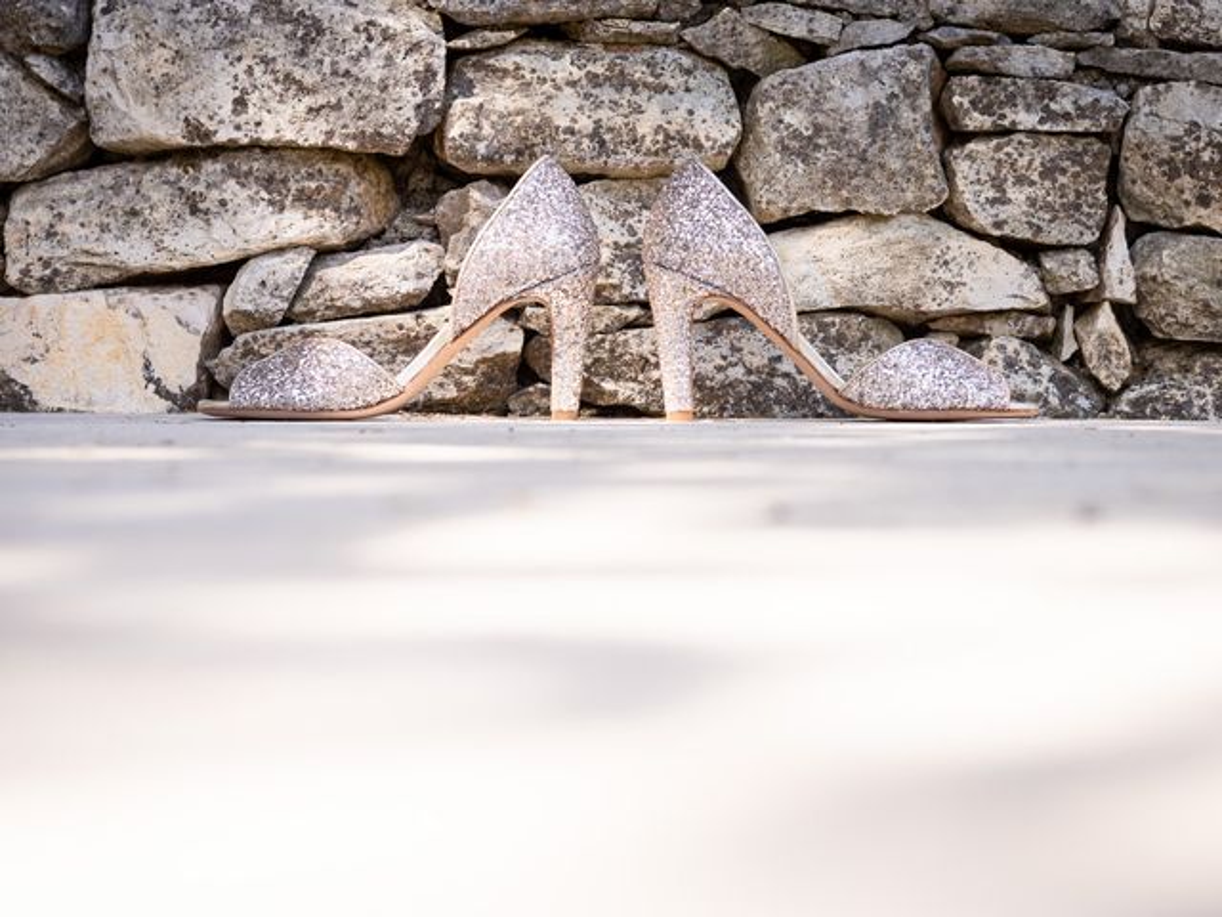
Input: So how far is the white limestone rock at 589,109 from the spot at 758,83?
Output: 117 millimetres
Input: Does the pair of glitter high heel shoes at 566,283 fall at a range of less than 1800 millimetres from the camera?
Output: yes
Input: From where this photo was taken, how far away is the spot at 730,383?
Output: 1217 millimetres
Input: Distance of the glitter high heel shoe at 485,287 from the lens?
Output: 1065 millimetres
Input: The glitter high heel shoe at 485,287 to the pair of glitter high heel shoes at 566,283, how far?
Output: 47 millimetres
Input: Distance of the white limestone rock at 589,109 from the lens?
Output: 1187 millimetres
